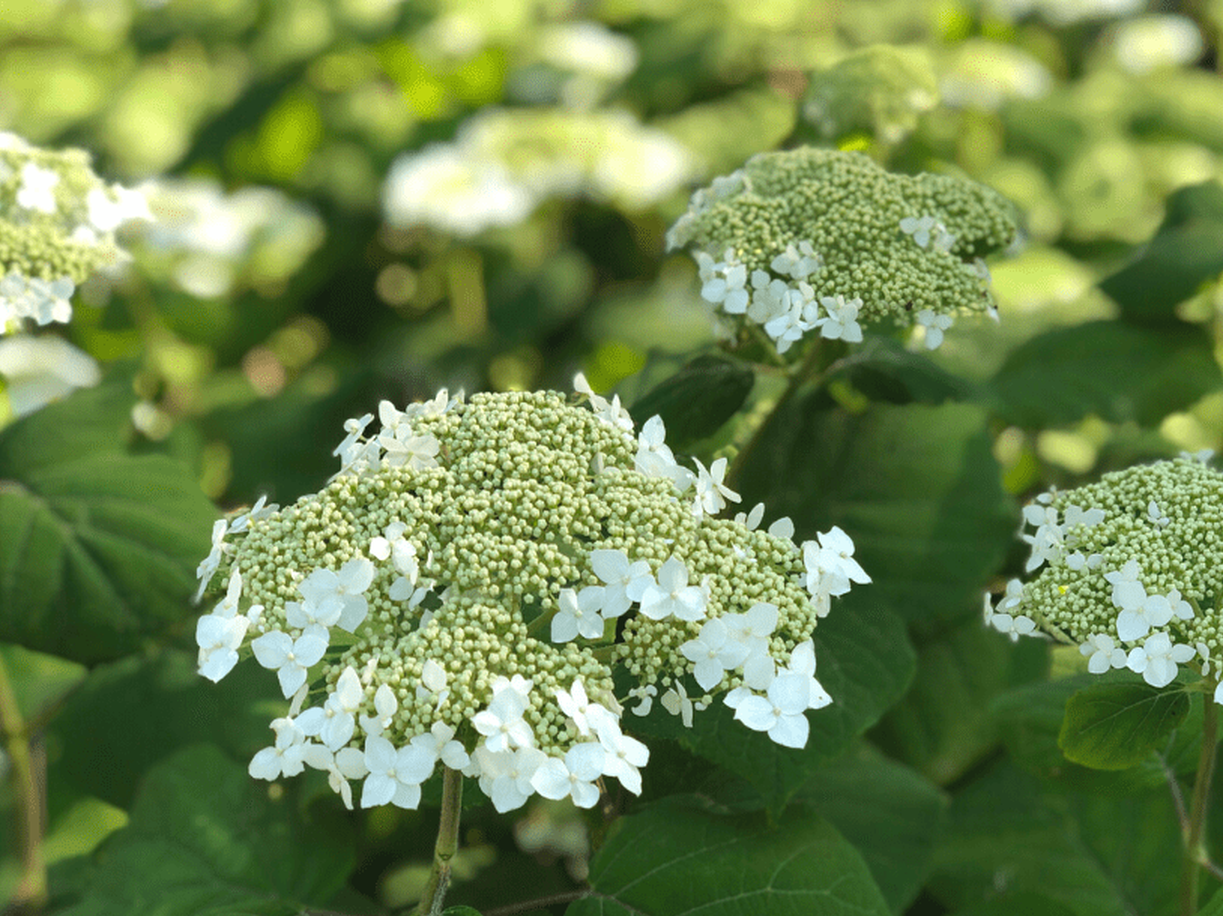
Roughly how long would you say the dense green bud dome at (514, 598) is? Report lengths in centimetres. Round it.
12cm
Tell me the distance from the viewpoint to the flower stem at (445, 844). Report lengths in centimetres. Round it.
32cm
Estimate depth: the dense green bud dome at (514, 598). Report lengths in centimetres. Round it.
31cm
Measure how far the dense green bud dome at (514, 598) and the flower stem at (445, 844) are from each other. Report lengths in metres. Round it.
0.05m
